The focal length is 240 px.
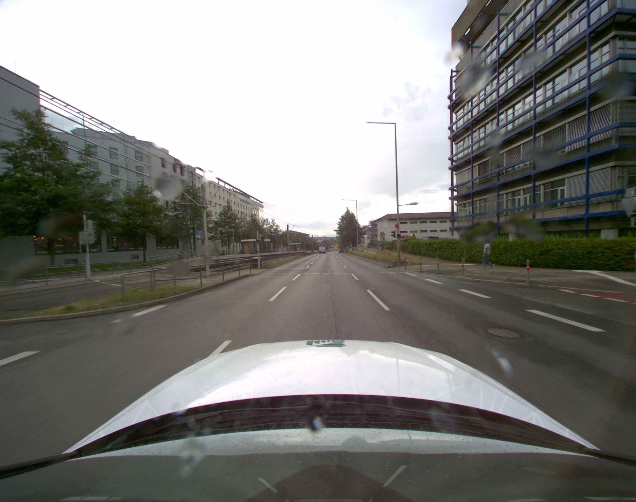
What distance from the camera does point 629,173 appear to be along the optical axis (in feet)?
55.4

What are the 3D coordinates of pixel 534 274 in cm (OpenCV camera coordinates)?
(974, 114, 1092)

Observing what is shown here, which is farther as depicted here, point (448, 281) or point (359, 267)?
point (359, 267)

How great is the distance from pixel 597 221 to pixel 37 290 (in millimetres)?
31931

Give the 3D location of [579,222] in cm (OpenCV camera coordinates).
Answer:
(1790, -183, 1654)

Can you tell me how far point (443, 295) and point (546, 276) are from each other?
22.0ft

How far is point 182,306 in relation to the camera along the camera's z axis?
6777mm

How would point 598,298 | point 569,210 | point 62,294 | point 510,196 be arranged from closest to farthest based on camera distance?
point 598,298, point 62,294, point 569,210, point 510,196

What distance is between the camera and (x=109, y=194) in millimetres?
27946

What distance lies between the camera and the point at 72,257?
110 ft

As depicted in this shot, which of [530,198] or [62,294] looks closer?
[62,294]

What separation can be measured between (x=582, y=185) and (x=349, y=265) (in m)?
17.3

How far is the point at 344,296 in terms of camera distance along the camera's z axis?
7633mm

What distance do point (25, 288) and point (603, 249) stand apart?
28829 mm

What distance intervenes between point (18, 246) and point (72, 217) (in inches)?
459

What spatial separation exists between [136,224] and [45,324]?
35.6 m

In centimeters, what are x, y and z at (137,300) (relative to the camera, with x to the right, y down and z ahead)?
(-535, 145, 686)

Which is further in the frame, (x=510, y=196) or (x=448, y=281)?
(x=510, y=196)

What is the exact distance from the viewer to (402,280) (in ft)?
36.6

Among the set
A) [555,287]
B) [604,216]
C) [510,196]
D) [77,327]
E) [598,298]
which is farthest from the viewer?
[510,196]

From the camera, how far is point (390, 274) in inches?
549

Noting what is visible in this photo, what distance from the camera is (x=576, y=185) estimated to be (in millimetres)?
16507

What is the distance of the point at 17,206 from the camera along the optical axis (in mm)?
22509
